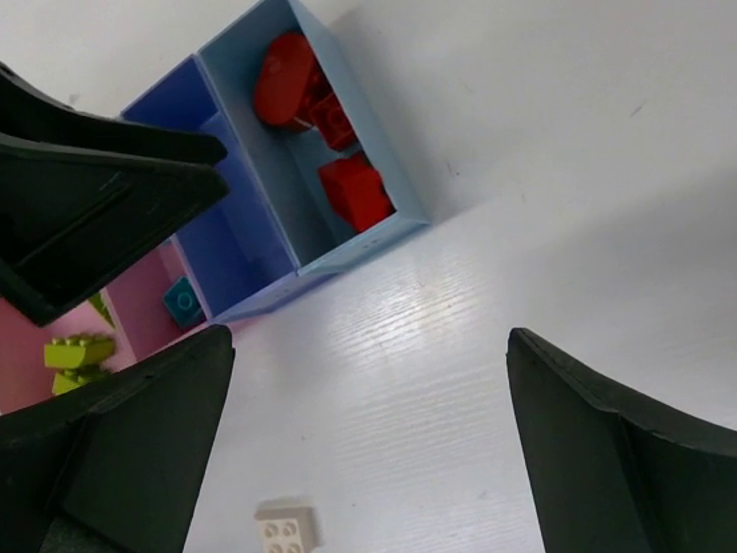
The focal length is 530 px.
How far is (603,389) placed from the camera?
9.5cm

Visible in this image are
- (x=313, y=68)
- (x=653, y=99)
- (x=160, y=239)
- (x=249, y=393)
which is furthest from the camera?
(x=249, y=393)

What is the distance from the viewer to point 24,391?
17.67 inches

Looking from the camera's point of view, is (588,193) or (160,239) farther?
(588,193)

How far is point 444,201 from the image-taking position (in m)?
0.362

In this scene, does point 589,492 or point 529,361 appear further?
point 529,361

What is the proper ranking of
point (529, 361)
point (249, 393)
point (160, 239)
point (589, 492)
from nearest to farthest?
1. point (589, 492)
2. point (529, 361)
3. point (160, 239)
4. point (249, 393)

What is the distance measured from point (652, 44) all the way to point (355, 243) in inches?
8.69

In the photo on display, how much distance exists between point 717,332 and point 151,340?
383 millimetres

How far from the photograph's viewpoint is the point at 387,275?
37.9cm

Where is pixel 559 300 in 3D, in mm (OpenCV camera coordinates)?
(125, 16, 337)

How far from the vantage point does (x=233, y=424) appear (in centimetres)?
43.1

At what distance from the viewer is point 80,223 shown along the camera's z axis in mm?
199

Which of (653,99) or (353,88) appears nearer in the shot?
(653,99)

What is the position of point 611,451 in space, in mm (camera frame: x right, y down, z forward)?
(37, 27, 78)

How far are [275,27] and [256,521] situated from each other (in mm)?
363

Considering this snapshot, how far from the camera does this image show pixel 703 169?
305 mm

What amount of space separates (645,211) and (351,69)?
0.225 meters

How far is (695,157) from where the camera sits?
0.306m

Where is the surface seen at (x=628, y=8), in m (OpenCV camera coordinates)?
(0.162, -0.167, 0.316)

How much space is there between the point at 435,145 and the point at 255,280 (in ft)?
0.564

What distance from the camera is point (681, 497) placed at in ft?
0.194

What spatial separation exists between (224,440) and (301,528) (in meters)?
0.096
